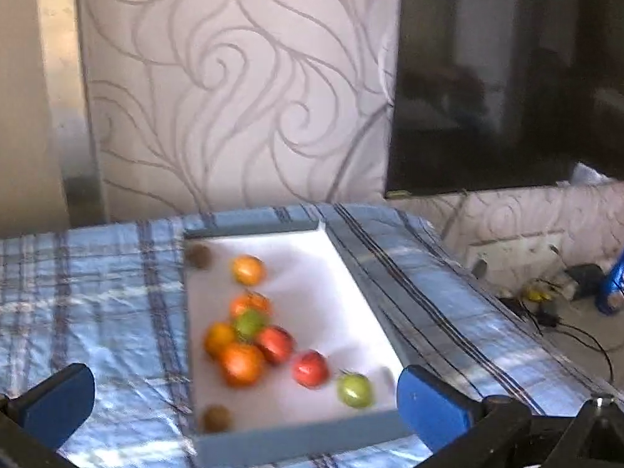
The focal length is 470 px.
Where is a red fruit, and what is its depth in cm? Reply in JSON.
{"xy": [273, 340], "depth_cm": 39.4}
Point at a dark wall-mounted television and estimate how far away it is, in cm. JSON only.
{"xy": [537, 46], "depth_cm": 65.2}
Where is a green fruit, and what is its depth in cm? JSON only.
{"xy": [353, 388], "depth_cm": 34.9}
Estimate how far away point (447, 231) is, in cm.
92.0
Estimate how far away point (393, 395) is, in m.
0.367
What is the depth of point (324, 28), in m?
0.660
